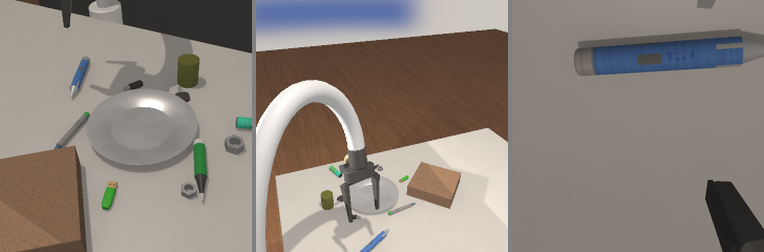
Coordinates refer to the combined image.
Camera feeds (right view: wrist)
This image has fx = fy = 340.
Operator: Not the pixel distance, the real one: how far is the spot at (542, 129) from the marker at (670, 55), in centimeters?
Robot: around 12.9 centimeters
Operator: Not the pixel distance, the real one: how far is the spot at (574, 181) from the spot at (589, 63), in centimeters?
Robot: around 13.6 centimeters
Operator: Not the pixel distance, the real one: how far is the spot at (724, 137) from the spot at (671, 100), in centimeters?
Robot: around 5.4 centimeters
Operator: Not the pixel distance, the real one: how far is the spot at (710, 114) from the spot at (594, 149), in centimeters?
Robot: around 10.1 centimeters
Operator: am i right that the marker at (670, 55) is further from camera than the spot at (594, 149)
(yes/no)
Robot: no
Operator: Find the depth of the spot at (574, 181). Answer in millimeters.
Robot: around 314 millimeters
